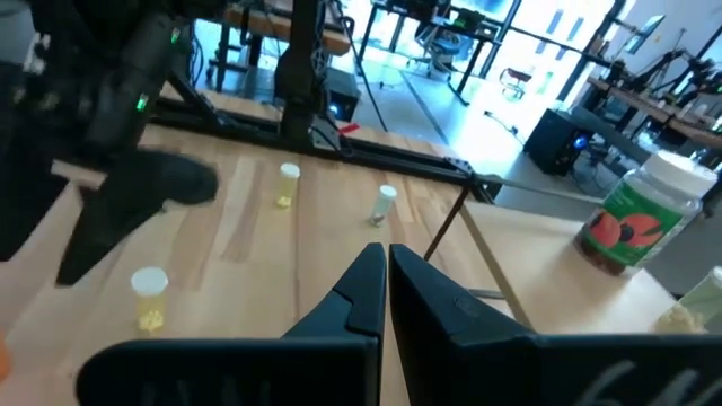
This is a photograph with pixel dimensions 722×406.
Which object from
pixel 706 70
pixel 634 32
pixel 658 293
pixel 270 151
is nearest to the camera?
pixel 658 293

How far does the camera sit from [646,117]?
10.526 ft

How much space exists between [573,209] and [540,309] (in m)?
2.97

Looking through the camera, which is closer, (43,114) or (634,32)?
(43,114)

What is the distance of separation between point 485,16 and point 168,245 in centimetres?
454.6

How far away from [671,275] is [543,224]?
280.2cm

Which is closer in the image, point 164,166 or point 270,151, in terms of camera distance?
point 164,166

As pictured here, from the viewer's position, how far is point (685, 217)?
31.3 cm

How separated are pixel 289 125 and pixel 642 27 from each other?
14.290ft

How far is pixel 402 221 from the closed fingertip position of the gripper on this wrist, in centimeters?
47.8

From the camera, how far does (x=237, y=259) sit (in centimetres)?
42.4

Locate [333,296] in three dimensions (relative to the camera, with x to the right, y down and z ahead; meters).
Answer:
(-0.005, 0.019, 0.073)

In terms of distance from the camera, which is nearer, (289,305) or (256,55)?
(289,305)

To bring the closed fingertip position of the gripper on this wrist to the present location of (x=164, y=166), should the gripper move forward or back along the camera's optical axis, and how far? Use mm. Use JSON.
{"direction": "forward", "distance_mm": 121}

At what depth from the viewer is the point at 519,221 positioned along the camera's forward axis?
38.6cm

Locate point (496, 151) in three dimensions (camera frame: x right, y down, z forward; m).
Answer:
(1.289, -0.463, 3.411)

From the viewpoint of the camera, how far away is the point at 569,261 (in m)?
0.35

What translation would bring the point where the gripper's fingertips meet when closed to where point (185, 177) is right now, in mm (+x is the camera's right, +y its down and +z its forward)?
(-125, -34, 133)

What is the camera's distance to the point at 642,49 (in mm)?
3532

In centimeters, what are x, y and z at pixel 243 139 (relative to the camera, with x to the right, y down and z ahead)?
(-20.0, -10.8, 63.6)

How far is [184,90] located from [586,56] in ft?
14.21

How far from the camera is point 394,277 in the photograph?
91 millimetres

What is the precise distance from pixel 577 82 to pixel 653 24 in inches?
32.18

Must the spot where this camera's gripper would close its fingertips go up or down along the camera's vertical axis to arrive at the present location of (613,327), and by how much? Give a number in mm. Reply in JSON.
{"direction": "down", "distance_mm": 83}

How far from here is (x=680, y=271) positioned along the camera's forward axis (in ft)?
8.18

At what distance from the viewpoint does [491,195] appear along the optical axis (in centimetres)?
73.1

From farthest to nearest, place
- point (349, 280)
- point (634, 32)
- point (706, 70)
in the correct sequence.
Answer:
1. point (634, 32)
2. point (706, 70)
3. point (349, 280)
